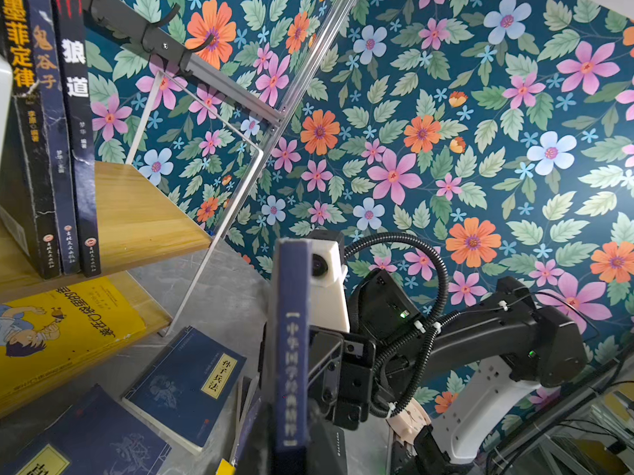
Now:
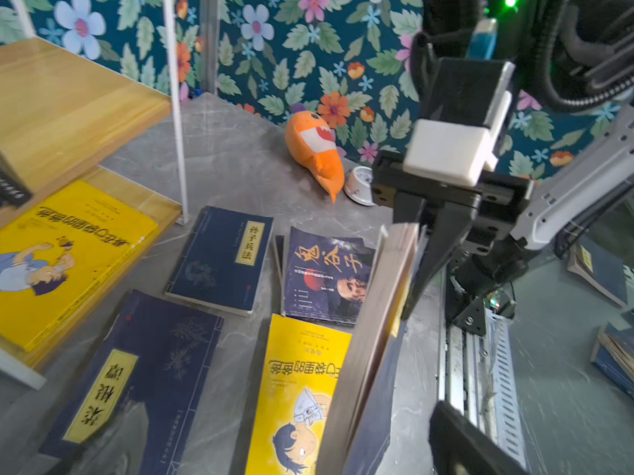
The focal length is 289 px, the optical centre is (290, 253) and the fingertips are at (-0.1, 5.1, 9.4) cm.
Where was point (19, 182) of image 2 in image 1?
[99, 260]
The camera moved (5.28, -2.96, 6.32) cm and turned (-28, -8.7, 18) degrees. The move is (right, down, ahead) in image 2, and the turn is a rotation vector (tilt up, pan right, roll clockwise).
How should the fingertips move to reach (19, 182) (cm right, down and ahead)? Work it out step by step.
Same point in image 1: (99, 260)
Lens distortion: small
Corrected for the turn = (99, 260) rotated by (28, 8.7, -18) degrees = (137, 171)
Shift in x = 137 − 19 = 118 px
Pixels from centre = 137 − 290 = -153 px
Depth = (focal length × move right − pixels from centre × move ahead) ÷ shift = (289 × 5.28 − (-153) × 6.32) ÷ 118 = (1525.92 − (-966.96)) ÷ 118 = 2492.88 ÷ 118 = 21.1 cm
Right of the camera ≈ -19.7 cm
Down from the camera ≈ -4.9 cm
Offset = (right, down, depth) − fingertips = (-19.7, -4.9, 21.1) − (-0.1, 5.1, 9.4) = (-19.6, -10.0, 11.7) cm
Between the fingers? no
